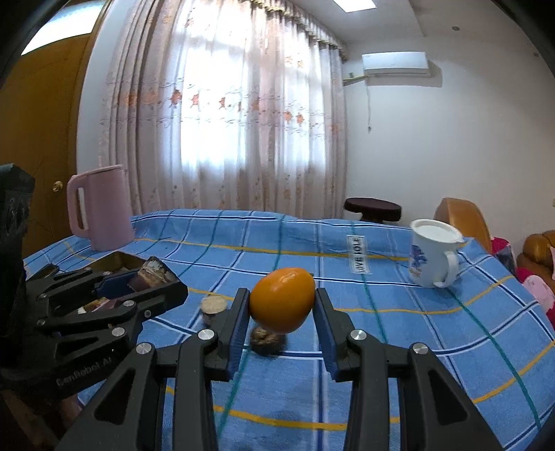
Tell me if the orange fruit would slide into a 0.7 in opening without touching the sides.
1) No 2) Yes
1
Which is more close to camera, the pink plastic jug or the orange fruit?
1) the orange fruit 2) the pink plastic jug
1
